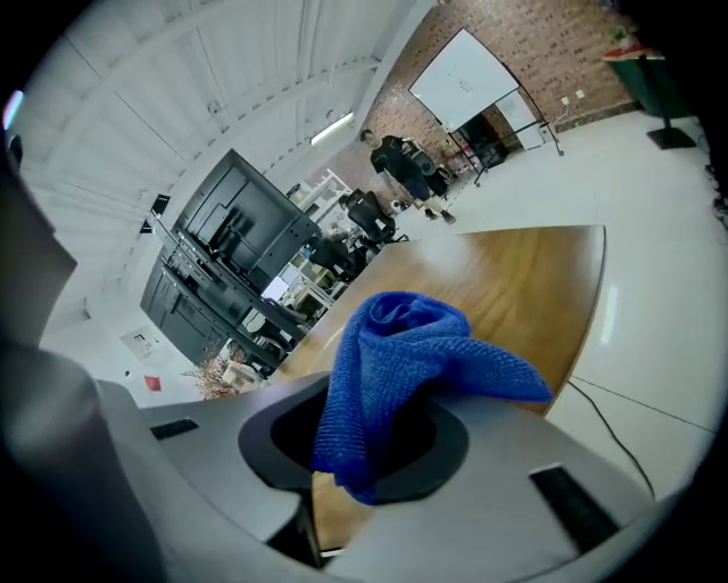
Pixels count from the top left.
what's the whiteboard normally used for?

Writing and drawing with dry-erase markers.

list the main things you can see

A blue cloth in the gripper, a wooden table, a whiteboard, large black screens on a stand, office chairs and a person standing in the back.

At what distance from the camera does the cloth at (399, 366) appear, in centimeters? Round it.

7

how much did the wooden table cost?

Can't tell the price from a photo.

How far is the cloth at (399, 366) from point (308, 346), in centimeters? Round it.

50

